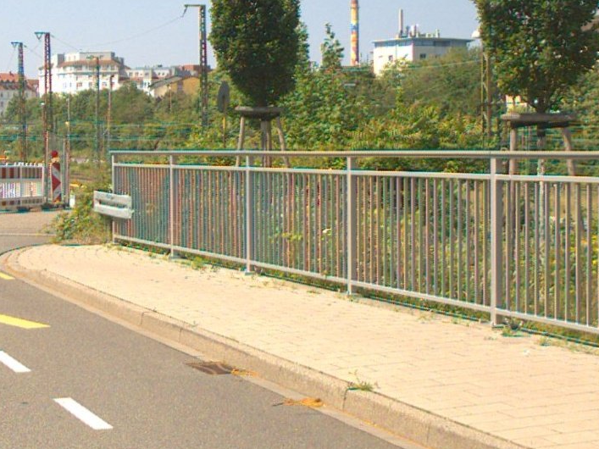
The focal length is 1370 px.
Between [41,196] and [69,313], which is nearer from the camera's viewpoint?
[69,313]

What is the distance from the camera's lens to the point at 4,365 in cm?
971

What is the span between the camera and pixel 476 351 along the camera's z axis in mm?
9470

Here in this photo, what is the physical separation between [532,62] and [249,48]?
22.7ft

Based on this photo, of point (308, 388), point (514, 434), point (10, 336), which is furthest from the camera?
point (10, 336)

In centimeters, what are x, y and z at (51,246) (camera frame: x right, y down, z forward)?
(-360, 32, 1968)

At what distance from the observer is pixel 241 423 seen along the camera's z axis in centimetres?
787

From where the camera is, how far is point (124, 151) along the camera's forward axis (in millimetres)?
21818

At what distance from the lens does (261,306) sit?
12.1 meters

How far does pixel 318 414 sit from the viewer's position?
320 inches

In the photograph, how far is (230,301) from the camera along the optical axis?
12.4 metres

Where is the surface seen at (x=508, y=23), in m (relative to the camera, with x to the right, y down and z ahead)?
(2.05, -1.89, 13.71)

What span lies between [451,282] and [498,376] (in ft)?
15.6

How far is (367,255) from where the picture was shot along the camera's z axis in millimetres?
13103

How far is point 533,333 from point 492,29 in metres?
4.34

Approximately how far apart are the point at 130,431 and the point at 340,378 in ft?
5.36

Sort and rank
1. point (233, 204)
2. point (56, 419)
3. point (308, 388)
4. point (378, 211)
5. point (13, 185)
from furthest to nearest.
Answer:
point (13, 185) → point (233, 204) → point (378, 211) → point (308, 388) → point (56, 419)

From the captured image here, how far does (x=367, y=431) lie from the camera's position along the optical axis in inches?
307

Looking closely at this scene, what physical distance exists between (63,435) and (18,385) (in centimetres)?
163

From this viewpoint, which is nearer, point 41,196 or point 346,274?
point 346,274

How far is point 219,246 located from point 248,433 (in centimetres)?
884

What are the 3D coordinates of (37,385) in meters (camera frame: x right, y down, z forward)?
(-1.73, 1.02, 8.96)
